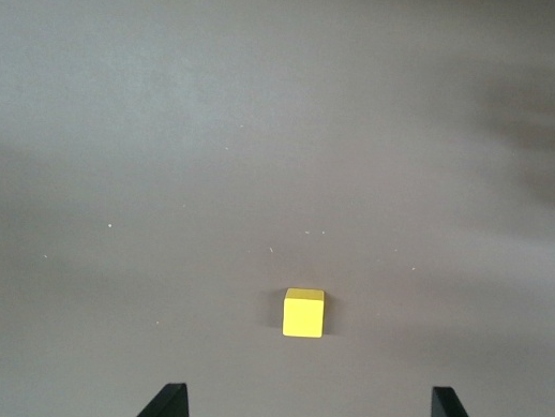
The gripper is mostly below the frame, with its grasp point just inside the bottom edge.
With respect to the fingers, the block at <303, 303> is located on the left.
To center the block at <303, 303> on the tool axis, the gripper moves 1.3 inches left and 2.1 inches down.
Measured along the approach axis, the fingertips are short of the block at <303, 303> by 14.0 inches.
